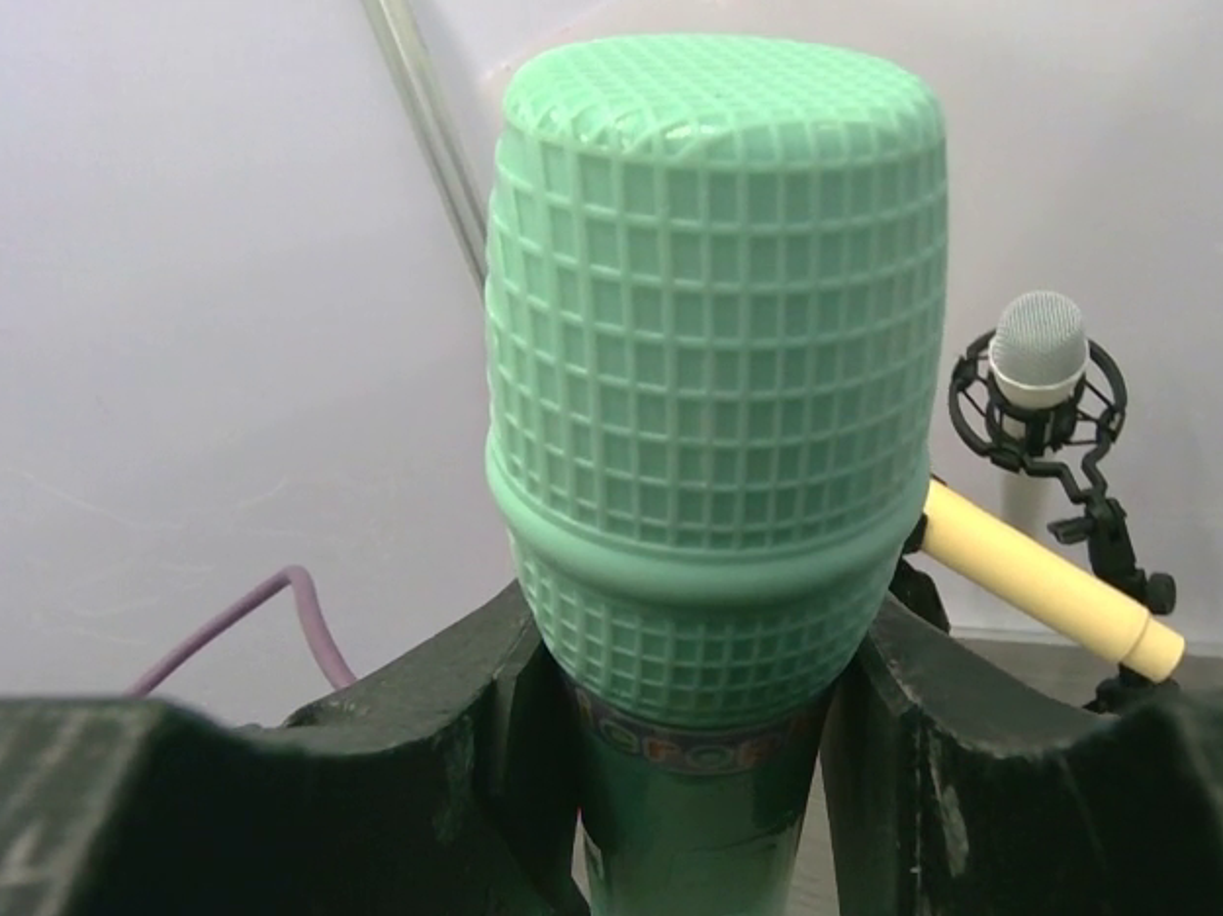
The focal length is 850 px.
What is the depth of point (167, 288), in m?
0.689
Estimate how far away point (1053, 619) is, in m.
0.398
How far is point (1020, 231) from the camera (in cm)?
59.3
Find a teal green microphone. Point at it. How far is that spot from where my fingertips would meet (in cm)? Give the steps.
Where the fingertips would meet: pixel (702, 563), depth ≈ 14.9 cm
Teal green microphone: pixel (721, 206), depth ≈ 5.4 cm
Ahead = object depth - fingertip depth = 5.4 - 14.9 = -9.5 cm
Right of the fingertips ≈ 0.3 cm
Down from the fingertips ≈ -3.4 cm
Distance = √(ahead² + right² + down²) = √((-9.5)² + 0.3² + (-3.4)²) = 10.1 cm
